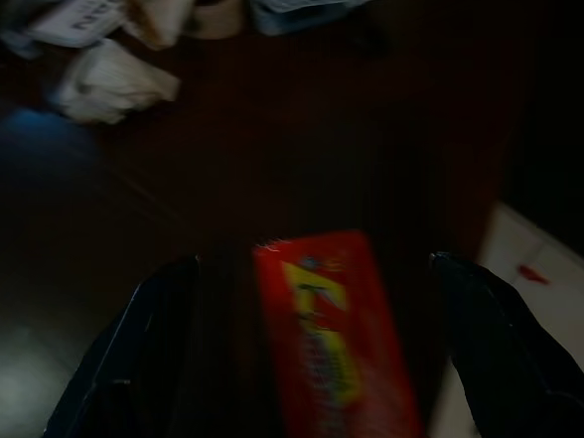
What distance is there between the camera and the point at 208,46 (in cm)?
19.1

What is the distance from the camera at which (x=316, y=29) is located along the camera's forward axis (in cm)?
19.4

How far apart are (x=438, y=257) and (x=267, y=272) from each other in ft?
0.164

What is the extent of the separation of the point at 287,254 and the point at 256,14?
0.135 m

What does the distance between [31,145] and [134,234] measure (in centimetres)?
7.1

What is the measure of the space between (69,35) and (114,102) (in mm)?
78

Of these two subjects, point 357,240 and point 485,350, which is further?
point 357,240

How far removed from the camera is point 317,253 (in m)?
0.117

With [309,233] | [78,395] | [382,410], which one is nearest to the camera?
[78,395]

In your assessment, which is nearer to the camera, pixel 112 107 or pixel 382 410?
pixel 382 410

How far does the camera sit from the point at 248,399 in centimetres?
11.0

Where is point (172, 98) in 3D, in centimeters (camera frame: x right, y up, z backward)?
(-5.2, 5.2, -17.2)

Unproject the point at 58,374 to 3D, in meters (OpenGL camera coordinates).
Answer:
(-0.066, -0.044, -0.112)

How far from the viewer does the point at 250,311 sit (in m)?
0.122

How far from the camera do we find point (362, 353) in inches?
4.09

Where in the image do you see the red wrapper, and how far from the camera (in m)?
(336,343), 0.105 m

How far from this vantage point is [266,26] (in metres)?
0.191

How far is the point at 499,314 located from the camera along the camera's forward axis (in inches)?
3.14
